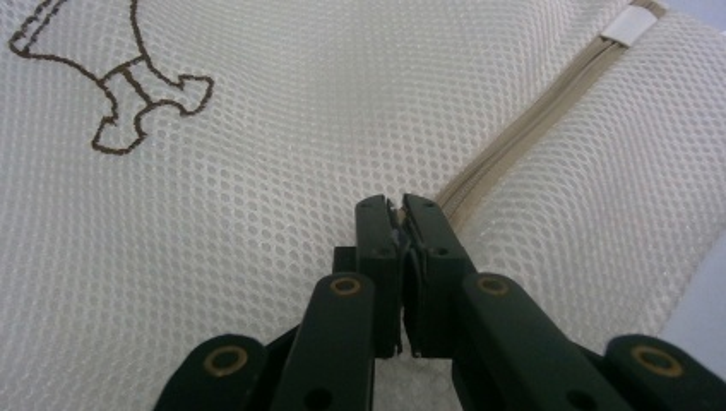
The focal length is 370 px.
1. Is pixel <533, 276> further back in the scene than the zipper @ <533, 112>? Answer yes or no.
No.
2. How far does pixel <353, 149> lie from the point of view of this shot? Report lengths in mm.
129mm.
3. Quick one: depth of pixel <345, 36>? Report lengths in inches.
5.9in.
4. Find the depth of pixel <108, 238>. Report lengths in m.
0.113m.
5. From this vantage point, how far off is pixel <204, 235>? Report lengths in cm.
11.3cm.
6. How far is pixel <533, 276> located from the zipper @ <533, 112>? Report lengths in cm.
6.8cm.
